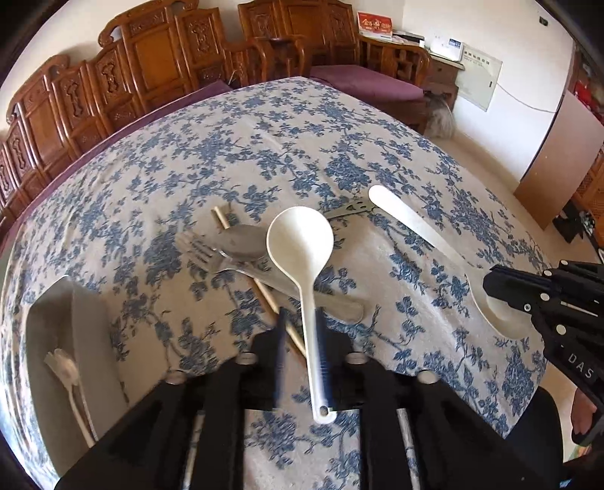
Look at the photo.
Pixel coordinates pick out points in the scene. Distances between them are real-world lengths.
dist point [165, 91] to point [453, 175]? 1212 millimetres.
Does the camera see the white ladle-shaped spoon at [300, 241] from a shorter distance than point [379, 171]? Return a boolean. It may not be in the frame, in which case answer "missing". True
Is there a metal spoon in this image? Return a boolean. True
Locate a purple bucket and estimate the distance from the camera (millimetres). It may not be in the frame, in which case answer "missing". missing
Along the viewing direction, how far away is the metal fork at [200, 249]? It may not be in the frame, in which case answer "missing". 212 millimetres.
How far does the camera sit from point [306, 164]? 275 millimetres.
